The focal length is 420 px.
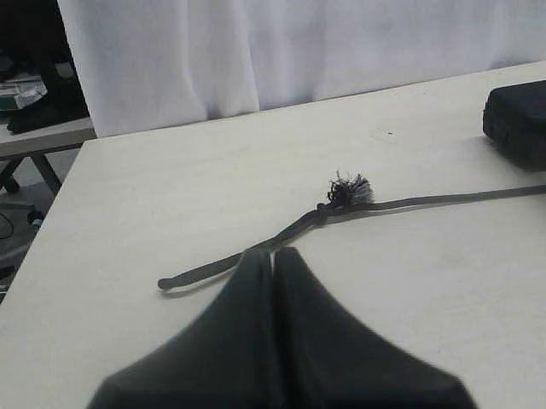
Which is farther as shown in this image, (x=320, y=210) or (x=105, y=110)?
(x=105, y=110)

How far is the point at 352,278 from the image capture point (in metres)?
0.36

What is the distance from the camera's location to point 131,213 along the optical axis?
0.49m

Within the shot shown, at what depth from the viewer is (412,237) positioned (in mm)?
399

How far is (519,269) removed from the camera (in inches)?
13.77

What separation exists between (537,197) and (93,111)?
2.029ft

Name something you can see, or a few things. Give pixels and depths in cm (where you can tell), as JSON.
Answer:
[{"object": "tuft", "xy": [351, 189], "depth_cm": 47.2}, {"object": "cord", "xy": [426, 201]}]

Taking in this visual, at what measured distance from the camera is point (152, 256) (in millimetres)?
423

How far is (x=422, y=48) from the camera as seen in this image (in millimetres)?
687

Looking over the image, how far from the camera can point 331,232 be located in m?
0.42

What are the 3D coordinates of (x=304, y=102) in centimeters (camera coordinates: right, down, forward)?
(5.7, -14.2, 72.2)

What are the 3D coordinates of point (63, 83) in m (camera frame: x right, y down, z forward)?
(-0.404, -0.199, 0.824)

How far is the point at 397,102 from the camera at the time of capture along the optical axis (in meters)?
0.66

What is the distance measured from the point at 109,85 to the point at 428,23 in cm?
50.7

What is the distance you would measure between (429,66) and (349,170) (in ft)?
1.03

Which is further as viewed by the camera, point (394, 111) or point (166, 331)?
point (394, 111)

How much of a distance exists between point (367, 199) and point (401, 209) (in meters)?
0.04

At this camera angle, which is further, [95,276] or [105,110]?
[105,110]
